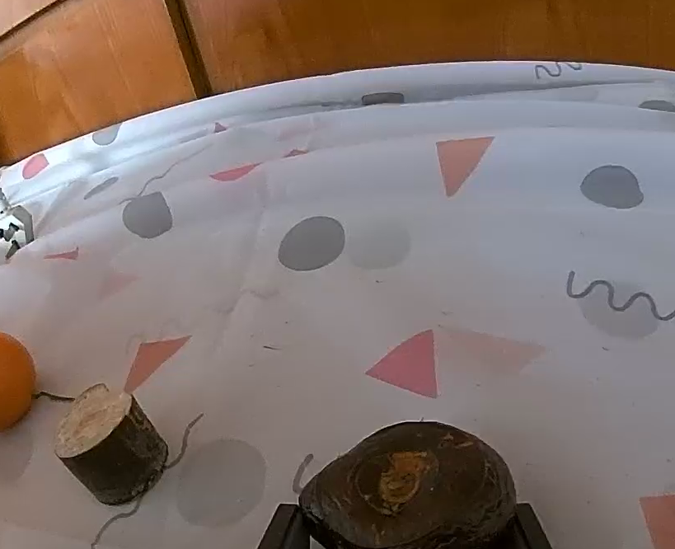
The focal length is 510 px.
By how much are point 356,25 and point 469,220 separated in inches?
8.34

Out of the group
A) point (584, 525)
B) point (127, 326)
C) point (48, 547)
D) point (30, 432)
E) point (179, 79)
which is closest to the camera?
point (584, 525)

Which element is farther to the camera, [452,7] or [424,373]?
[452,7]

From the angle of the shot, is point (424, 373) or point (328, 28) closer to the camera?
point (424, 373)

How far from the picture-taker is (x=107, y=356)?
0.660 feet

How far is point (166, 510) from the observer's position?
135mm

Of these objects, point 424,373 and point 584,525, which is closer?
point 584,525

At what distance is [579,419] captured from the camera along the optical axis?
13.0 centimetres

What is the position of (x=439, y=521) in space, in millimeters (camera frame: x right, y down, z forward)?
(20, 48, 90)

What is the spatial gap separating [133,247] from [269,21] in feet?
0.68

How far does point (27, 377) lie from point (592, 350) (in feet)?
0.71

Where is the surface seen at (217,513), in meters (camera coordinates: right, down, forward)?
(-0.036, 0.067, 0.132)

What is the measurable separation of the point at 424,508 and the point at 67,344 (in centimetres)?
18.7

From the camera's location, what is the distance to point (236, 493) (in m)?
0.14

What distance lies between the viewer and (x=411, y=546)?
0.09 metres

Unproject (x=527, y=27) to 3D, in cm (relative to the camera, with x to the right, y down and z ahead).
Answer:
(12.7, -18.5, 31.9)

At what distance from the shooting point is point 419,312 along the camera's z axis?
0.590 feet

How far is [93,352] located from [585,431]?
0.643 feet

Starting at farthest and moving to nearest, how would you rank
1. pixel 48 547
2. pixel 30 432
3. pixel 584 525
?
pixel 30 432 → pixel 48 547 → pixel 584 525

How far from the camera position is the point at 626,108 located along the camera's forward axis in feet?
0.90

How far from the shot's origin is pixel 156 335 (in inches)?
8.01

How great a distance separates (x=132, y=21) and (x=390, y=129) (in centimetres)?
24.4

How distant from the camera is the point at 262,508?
0.430 feet
